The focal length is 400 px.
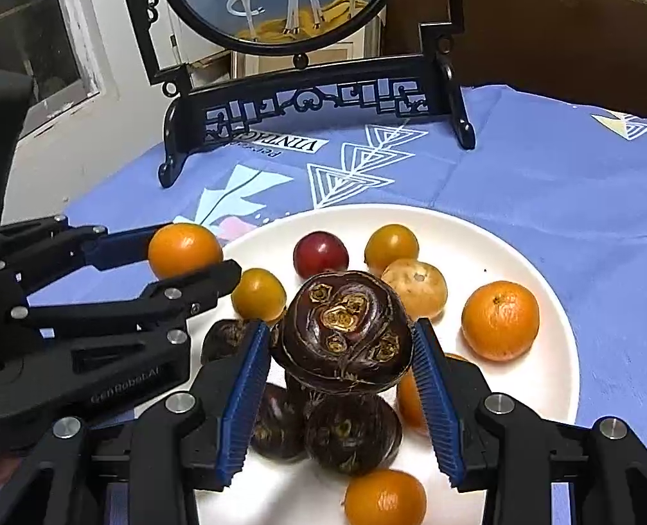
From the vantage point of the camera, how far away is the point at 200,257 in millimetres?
175

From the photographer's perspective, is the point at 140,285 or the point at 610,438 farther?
the point at 140,285

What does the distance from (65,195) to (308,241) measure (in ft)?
4.076

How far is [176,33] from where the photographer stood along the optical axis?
47.91 inches

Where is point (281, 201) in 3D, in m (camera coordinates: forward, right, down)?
(0.387, -0.042, -0.060)

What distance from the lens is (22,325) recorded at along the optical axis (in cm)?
10.4

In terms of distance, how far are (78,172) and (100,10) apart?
561 millimetres

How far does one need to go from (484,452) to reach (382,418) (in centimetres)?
10.0

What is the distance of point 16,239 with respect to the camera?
0.147 m

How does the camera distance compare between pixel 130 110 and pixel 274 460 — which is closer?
pixel 274 460

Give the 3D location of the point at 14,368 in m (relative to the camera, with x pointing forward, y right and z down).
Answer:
(0.086, -0.090, 0.033)

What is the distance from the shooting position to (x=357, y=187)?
15.16 inches

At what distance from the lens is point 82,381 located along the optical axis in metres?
0.094

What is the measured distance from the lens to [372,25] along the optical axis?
1.032m

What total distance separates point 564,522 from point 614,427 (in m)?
0.135

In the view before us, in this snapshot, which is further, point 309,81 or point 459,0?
point 309,81

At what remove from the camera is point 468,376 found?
9.0cm
